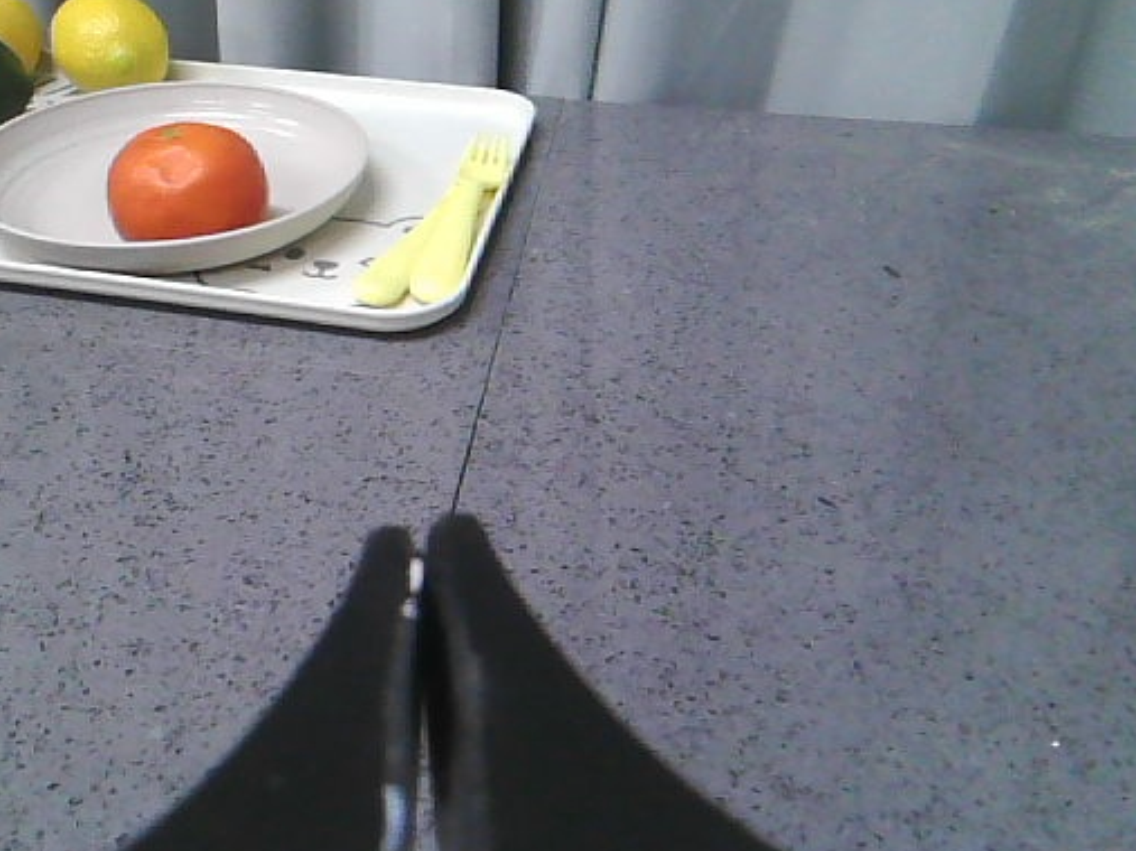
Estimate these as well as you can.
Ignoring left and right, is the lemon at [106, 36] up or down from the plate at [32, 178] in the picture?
up
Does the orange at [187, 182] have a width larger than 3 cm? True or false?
true
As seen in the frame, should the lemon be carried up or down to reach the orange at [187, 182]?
down
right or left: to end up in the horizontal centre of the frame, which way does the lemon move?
right
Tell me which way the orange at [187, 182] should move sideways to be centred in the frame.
right
